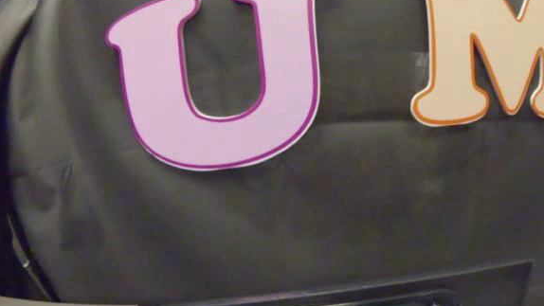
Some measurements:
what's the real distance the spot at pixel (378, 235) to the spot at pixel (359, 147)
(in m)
Roughly 0.150 metres
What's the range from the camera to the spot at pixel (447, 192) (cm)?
Roughly 37.1 centimetres
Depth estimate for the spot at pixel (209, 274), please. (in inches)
Roughly 18.6 inches
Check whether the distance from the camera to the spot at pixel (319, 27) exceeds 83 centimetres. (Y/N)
N
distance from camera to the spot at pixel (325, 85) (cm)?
Roughly 35.6 centimetres
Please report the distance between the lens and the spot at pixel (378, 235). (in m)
Roughly 0.402 metres
